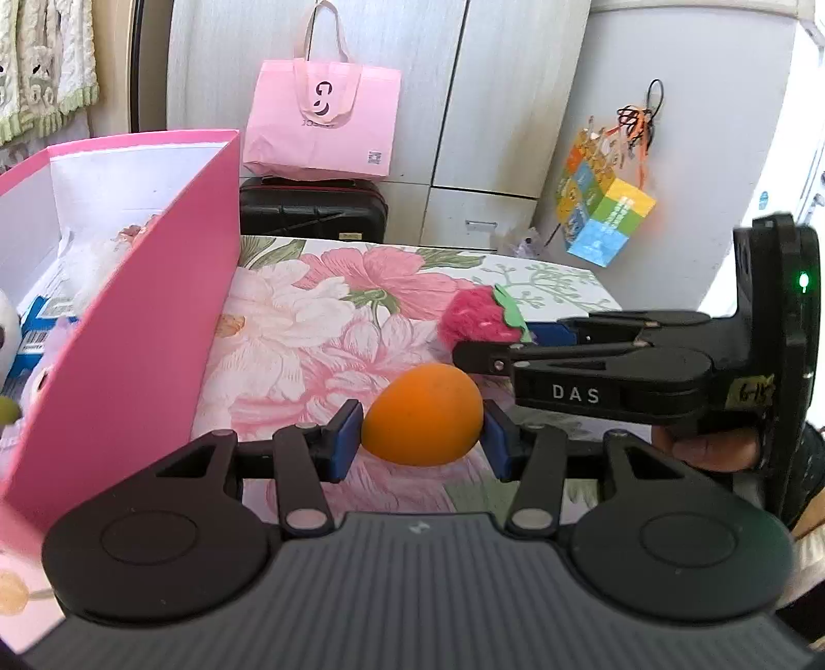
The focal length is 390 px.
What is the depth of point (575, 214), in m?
0.722
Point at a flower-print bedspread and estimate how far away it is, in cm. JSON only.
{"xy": [320, 320], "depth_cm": 25.9}
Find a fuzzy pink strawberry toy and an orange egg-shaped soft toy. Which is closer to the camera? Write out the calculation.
Fuzzy pink strawberry toy: at (476, 315), depth ≈ 21.6 cm
Orange egg-shaped soft toy: at (422, 414), depth ≈ 12.7 cm
Compare the depths: 12.7 < 21.6
Answer: orange egg-shaped soft toy
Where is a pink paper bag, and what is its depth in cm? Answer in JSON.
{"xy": [323, 124], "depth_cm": 69.9}
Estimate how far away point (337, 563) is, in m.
0.047
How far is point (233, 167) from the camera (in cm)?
23.8
